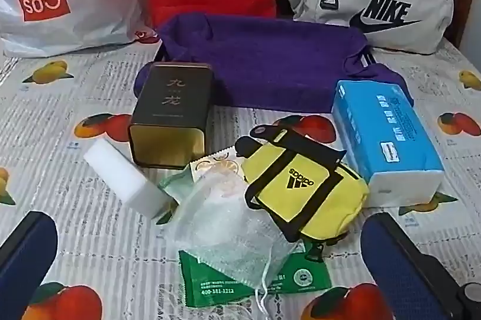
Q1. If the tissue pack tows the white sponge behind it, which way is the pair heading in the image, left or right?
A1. Right

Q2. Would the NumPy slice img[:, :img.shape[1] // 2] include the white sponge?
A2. Yes

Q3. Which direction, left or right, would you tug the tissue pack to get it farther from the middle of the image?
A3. Right

